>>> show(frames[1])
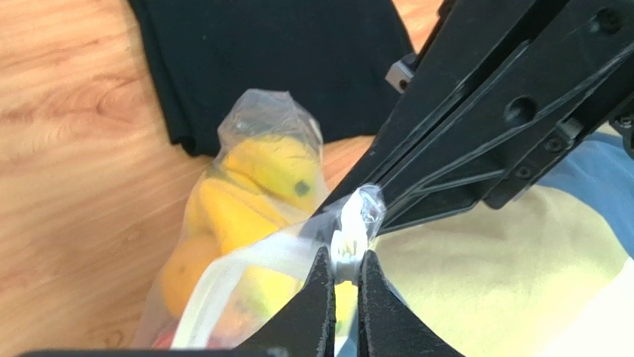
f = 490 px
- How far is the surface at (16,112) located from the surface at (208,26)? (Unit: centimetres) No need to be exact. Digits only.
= 18
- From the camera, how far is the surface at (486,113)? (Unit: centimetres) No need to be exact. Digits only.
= 15
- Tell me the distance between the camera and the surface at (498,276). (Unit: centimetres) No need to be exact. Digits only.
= 35
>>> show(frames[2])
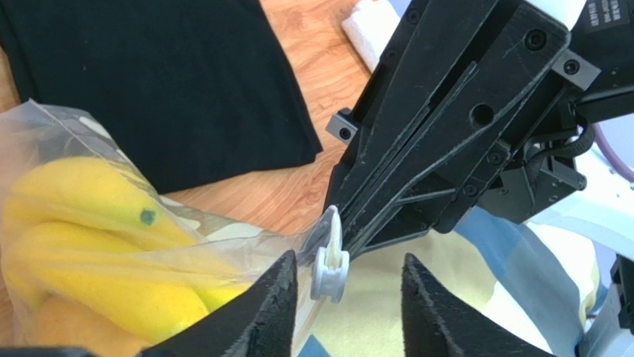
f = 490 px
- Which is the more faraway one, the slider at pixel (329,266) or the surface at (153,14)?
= surface at (153,14)
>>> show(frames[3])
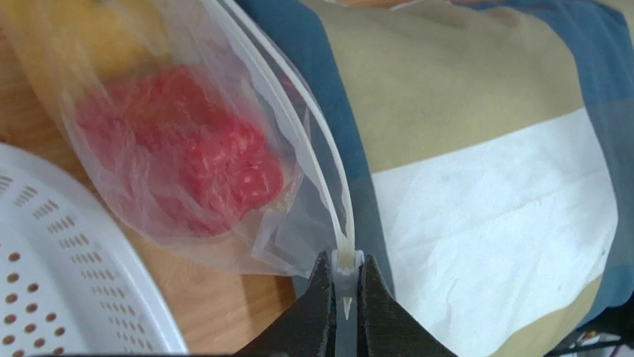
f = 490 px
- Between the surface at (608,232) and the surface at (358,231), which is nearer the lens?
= surface at (358,231)
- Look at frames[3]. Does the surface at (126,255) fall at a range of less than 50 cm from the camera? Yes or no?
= yes
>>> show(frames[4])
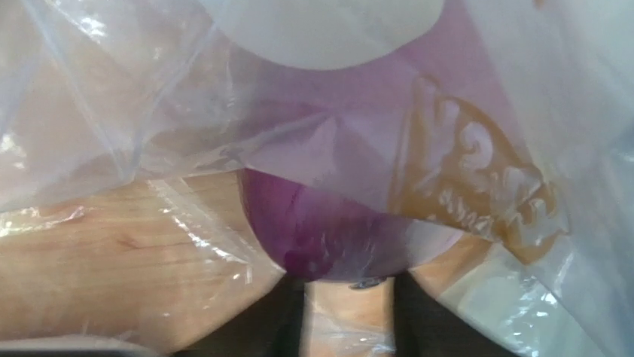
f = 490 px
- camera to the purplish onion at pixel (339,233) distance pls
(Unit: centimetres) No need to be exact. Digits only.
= 12
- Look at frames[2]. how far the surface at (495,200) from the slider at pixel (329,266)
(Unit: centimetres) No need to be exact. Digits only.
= 19
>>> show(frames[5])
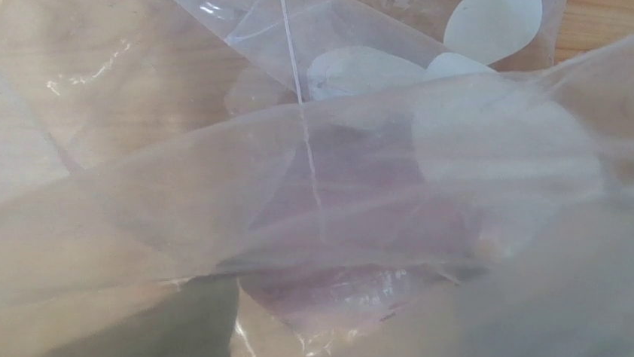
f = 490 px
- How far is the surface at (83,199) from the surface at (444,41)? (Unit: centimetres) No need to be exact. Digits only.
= 13
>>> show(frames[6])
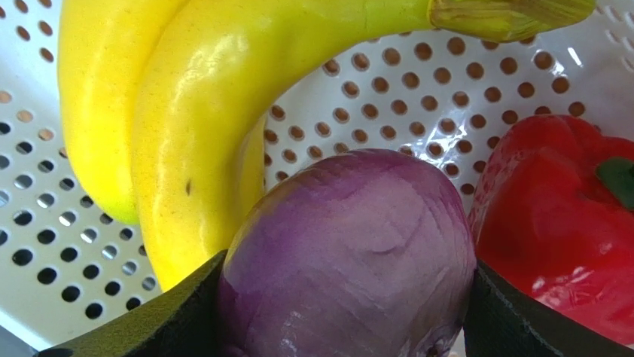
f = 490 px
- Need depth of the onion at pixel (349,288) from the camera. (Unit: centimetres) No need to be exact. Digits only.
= 10
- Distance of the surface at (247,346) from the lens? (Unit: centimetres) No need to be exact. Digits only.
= 11
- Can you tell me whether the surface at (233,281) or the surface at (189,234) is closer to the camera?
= surface at (233,281)
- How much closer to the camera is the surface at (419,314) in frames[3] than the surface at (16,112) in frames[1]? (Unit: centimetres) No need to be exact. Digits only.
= 9
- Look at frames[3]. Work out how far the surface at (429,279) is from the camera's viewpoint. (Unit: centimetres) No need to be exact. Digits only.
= 30
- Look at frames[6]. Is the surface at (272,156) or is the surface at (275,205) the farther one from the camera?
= surface at (272,156)
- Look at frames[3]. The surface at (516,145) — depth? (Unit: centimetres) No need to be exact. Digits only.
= 32
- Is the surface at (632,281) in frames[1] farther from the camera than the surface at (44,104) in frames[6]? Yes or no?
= yes
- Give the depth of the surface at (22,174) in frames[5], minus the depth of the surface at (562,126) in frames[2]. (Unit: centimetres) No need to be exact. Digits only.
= -11
